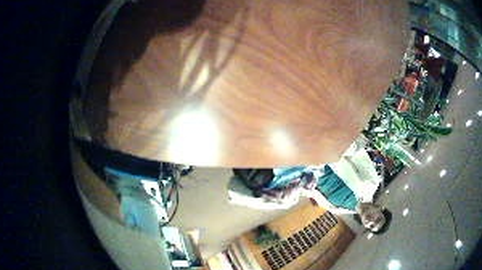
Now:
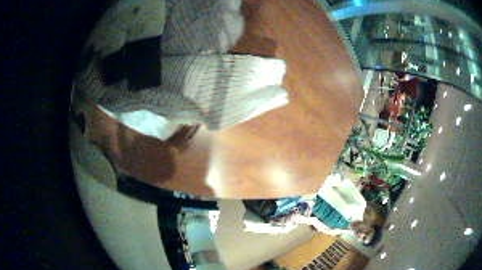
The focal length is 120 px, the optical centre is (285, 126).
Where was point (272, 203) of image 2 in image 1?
[268, 171]
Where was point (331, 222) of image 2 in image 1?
[337, 199]
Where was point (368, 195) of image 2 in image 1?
hidden
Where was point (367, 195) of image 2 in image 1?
hidden
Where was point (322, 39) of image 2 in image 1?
out of view
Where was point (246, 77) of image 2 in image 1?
out of view
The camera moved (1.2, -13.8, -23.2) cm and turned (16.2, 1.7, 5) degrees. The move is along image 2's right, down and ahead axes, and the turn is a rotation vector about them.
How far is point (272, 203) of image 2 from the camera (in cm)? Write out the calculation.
Match in image 1: (268, 171)
Lens distortion: too large to triangulate
Depth ≈ 67.7 cm
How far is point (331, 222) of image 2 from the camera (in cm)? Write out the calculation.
Match in image 1: (337, 199)
Lens distortion: too large to triangulate
Depth ≈ 79.1 cm
